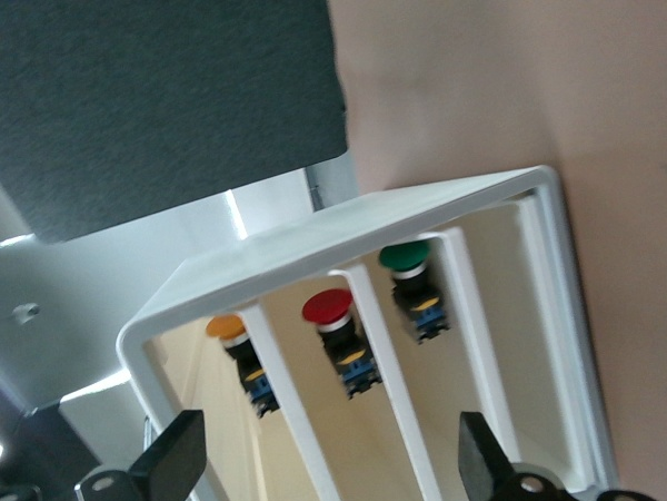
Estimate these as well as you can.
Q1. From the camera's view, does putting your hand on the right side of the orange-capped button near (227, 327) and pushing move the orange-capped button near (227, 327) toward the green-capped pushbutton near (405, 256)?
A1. no

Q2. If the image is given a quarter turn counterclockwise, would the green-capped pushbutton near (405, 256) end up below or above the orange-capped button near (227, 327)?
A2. above

